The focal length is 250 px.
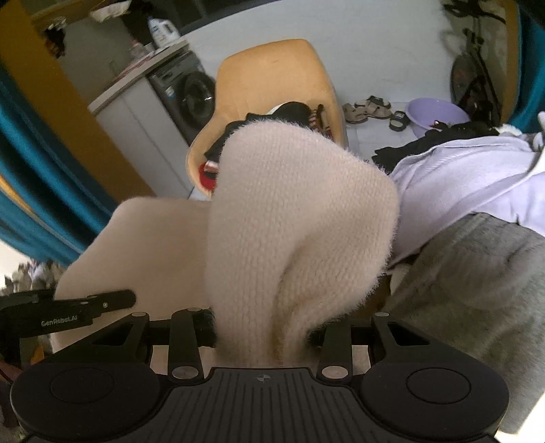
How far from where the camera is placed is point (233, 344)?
0.290 feet

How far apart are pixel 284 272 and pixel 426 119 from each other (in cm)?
207.0

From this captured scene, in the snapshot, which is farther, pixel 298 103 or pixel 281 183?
pixel 298 103

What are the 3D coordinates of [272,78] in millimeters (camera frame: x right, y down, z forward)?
(47, -596, 815)

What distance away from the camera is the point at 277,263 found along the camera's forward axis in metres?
0.086

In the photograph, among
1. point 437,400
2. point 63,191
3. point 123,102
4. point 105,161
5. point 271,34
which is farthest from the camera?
point 271,34

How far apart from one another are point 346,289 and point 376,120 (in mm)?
2031

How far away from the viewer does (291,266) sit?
0.088m

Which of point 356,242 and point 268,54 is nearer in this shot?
point 356,242

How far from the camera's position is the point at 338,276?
83 millimetres

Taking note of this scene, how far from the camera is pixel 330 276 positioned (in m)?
0.084

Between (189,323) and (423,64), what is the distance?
2216 millimetres

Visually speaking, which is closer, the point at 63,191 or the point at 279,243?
the point at 279,243

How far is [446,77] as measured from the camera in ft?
4.232

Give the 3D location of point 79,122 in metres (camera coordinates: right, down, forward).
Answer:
(-0.799, -0.521, 0.842)

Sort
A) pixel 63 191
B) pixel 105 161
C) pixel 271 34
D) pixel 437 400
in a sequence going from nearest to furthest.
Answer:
pixel 437 400 → pixel 63 191 → pixel 105 161 → pixel 271 34

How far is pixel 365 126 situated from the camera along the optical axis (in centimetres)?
166.6

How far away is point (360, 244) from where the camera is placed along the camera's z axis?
0.085 meters

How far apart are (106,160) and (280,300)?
124.6 centimetres

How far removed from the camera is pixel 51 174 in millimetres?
679

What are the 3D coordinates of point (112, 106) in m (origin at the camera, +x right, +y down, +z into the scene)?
(-0.827, -0.748, 1.127)

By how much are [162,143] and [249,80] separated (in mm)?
900

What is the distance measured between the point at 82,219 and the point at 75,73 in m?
1.198
